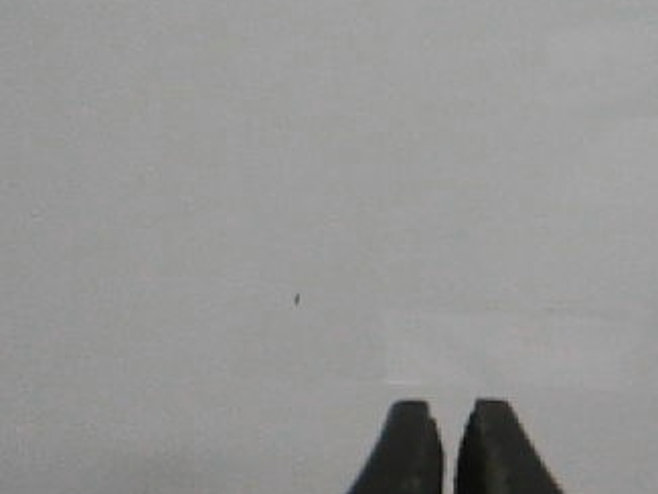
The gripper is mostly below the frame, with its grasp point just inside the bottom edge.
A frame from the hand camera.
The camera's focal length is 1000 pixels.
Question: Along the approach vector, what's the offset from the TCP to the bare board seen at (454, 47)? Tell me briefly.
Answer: Something like 116mm.

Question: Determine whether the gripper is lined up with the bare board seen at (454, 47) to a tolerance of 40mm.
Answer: yes

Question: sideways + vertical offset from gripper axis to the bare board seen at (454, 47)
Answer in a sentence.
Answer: The gripper should go 2mm to the right and 25mm up.

